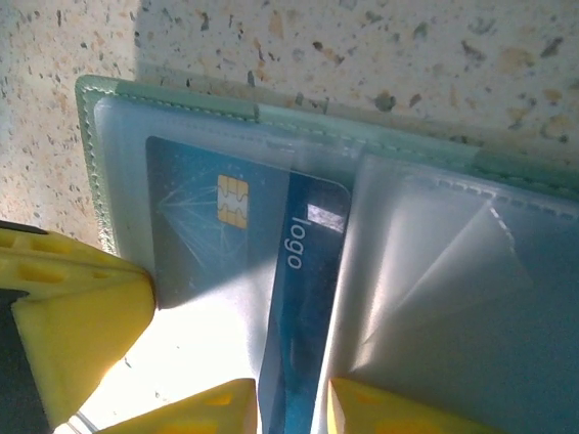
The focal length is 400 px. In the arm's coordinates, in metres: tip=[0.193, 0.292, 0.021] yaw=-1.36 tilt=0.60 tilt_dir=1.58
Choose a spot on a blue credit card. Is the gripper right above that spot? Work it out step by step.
Blue credit card: at (305, 339)
Going straight down, the gripper lands at: (300, 389)
Gap right in the image ~ 0.001 m
Gap up in the image ~ 0.014 m
Image right, in the arm's axes = (cos(yaw), sin(yaw)) = (cos(-1.36), sin(-1.36)) = (0.209, -0.978)
Image up, in the arm's axes = (-sin(yaw), cos(yaw)) = (0.978, 0.209)
Move = gap right * image right + gap up * image up = 0.001 * (0.209, -0.978) + 0.014 * (0.978, 0.209) = (0.014, 0.002) m
Goal = tip + move = (0.193, 0.292) + (0.014, 0.002) = (0.207, 0.294) m
Distance to move = sqrt(0.014**2 + 0.002**2) = 0.014 m
Lined up (within 0.02 m)? 0.014 < 0.02, so yes
